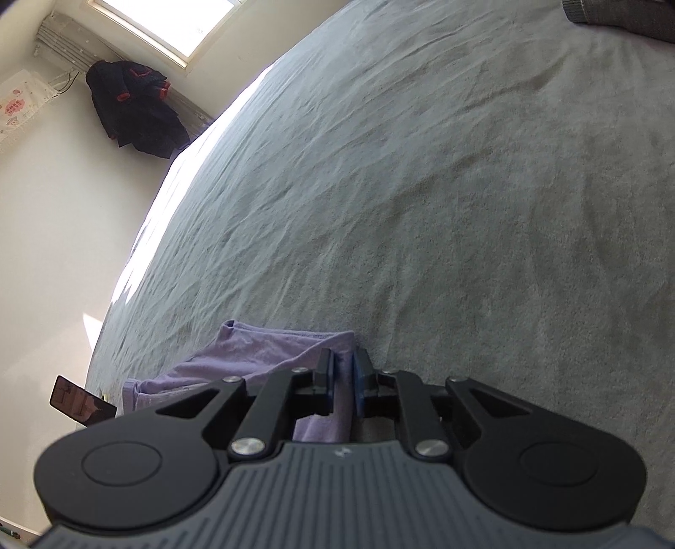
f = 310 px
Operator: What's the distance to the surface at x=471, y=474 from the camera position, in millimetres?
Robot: Approximately 47 mm.
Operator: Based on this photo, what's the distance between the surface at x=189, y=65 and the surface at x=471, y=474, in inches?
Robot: Close to 113.6 in.
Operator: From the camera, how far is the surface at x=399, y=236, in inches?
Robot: Maybe 7.3 in.
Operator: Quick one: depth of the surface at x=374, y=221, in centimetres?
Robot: Close to 20.8 cm.
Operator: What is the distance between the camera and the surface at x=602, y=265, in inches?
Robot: Looks like 3.8 in.
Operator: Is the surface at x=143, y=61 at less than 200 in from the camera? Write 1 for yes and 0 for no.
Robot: 1
